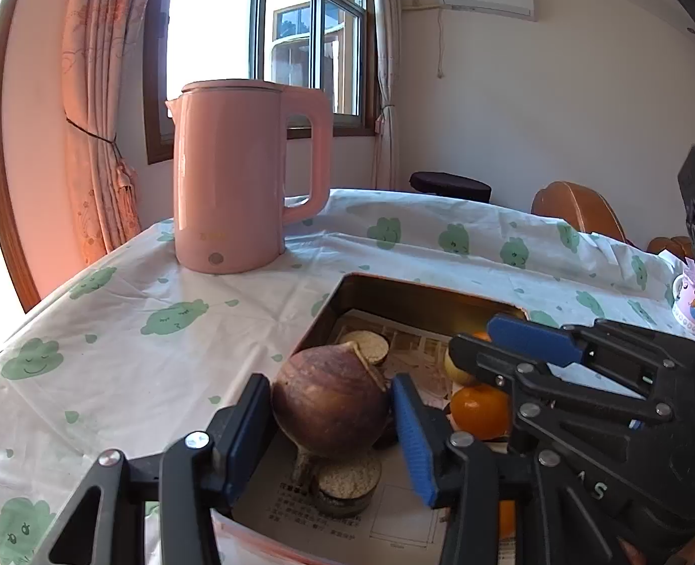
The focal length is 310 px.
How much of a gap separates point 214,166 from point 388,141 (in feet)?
7.122

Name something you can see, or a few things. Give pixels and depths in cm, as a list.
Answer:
- big brown round fruit (331, 401): 10.0 cm

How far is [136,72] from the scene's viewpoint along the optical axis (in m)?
0.617

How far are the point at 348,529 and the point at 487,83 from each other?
2.723 meters

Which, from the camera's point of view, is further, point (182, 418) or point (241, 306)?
point (241, 306)

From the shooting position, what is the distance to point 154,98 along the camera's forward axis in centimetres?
72.5

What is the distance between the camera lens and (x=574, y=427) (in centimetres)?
6.9

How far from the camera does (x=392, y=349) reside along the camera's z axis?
23.3 cm

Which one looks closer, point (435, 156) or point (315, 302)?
point (315, 302)

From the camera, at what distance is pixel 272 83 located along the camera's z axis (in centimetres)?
26.8

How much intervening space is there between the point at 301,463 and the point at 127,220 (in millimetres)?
863

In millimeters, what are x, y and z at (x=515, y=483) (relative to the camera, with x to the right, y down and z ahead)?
(46, 52, 59)

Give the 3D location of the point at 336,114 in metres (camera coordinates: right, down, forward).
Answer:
(-0.061, -1.128, 1.843)

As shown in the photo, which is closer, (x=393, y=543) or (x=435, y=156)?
(x=393, y=543)

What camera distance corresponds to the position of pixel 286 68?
135.8cm

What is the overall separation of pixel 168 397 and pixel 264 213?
0.225m

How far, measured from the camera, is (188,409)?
0.167 m

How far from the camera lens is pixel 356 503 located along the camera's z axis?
0.109 m
